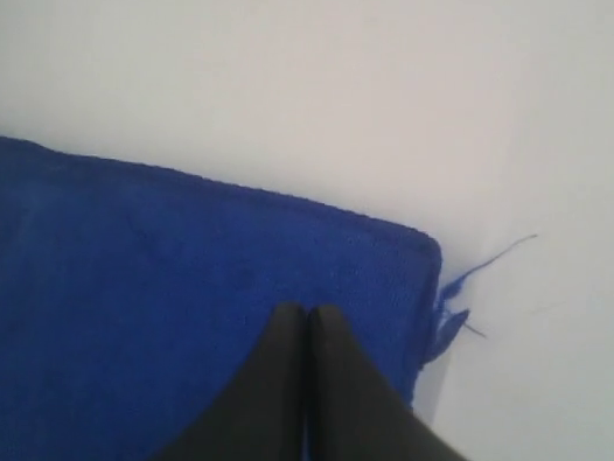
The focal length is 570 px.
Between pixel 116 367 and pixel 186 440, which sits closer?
pixel 186 440

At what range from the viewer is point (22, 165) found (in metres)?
0.21

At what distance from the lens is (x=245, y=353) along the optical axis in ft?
0.58

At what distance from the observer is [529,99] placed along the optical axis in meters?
0.19

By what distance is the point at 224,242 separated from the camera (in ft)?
0.62

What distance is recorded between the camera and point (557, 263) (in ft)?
0.57

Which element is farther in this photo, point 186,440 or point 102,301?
point 102,301

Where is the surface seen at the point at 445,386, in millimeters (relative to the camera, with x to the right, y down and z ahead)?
(40, 46, 172)

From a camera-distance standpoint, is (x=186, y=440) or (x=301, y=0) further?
(x=301, y=0)

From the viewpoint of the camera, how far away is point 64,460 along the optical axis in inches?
7.04

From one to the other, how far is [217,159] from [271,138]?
21 millimetres

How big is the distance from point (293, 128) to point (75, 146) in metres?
0.08

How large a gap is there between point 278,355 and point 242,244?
0.10m

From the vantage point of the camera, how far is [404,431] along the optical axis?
7.5 centimetres

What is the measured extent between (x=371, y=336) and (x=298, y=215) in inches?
1.79

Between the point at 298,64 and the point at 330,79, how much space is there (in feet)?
0.05

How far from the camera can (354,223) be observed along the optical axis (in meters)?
0.18

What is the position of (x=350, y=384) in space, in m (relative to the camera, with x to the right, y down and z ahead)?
(0.006, 0.023, 0.086)

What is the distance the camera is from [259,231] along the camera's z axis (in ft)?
0.62

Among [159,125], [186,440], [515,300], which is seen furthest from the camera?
[159,125]

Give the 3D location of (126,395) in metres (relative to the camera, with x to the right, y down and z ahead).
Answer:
(-0.055, 0.050, 0.181)

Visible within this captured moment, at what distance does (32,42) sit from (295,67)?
0.11 metres

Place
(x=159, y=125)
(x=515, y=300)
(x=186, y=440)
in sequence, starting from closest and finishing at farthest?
(x=186, y=440) → (x=515, y=300) → (x=159, y=125)
